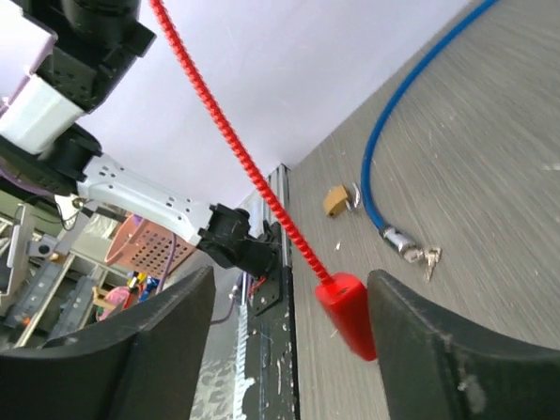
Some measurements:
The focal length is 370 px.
<question>Determine the axial distance between the fingertips and the key @ column 433, row 254. Measure in m.</question>
<answer>Roughly 0.162 m.</answer>
<question>Looking at the image, does the key @ column 433, row 254 sit to the right of the end effector? (yes/no)</question>
<answer>Yes.</answer>
